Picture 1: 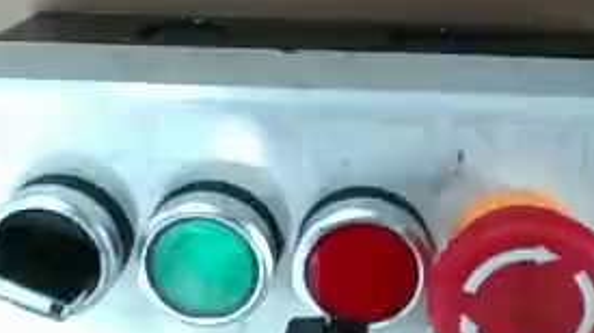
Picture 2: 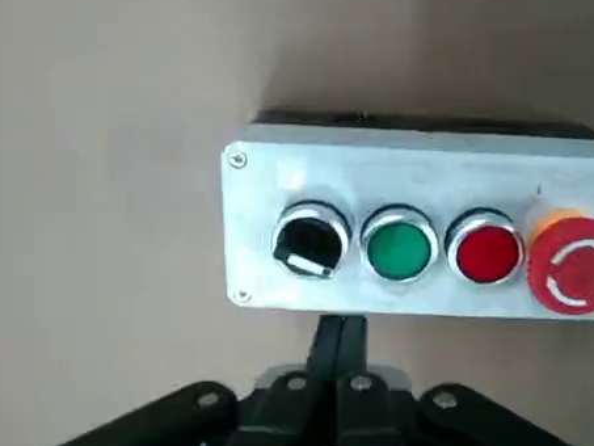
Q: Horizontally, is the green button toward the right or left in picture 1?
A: Left
